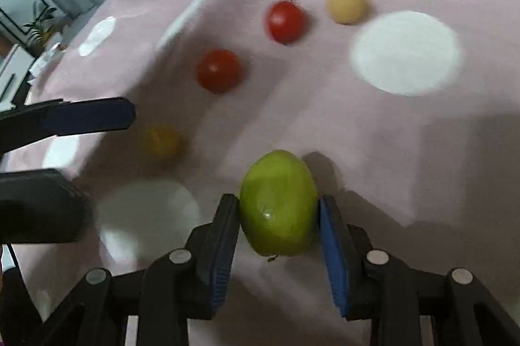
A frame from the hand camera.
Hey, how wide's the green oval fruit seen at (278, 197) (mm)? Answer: 32 mm
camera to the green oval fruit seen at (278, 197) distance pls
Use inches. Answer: 4.3 in
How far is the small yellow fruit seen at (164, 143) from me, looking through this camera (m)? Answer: 0.167 m
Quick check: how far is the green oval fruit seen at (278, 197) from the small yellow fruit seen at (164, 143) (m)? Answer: 0.094 m
